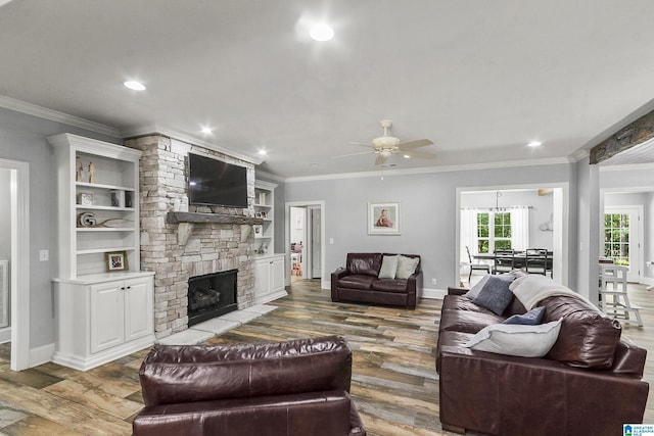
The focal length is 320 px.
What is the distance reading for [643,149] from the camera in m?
4.77

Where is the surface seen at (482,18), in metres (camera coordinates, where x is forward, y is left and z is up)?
(1.83, -0.90, 1.14)

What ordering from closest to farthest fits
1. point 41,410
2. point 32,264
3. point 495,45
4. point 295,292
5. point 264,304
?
point 495,45 < point 41,410 < point 32,264 < point 264,304 < point 295,292

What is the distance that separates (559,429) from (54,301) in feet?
15.1

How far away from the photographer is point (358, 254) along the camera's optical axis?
21.9 ft

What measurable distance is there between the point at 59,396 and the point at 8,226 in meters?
2.68

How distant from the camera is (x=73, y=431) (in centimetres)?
225

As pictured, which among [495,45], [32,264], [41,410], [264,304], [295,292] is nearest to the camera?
[495,45]

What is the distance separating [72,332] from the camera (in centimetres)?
331

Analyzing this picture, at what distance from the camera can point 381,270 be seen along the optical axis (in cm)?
615

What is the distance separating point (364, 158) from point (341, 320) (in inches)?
108

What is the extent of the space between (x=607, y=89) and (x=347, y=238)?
16.6 ft

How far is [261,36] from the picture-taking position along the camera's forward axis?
2.01 meters

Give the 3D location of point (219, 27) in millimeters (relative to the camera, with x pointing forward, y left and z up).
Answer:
(1912, 647, 1147)

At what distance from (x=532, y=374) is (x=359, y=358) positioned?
5.83ft

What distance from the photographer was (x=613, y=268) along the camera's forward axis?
15.9 feet

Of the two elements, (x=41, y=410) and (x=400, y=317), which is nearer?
(x=41, y=410)

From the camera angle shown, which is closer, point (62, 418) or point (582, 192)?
point (62, 418)

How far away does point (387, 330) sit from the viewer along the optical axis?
4.36 metres

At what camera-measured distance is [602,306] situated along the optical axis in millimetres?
4793

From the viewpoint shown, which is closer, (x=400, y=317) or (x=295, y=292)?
(x=400, y=317)

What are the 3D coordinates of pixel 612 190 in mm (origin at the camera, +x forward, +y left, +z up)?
(6316, -5662, 547)

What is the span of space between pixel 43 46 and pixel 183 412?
2513 mm
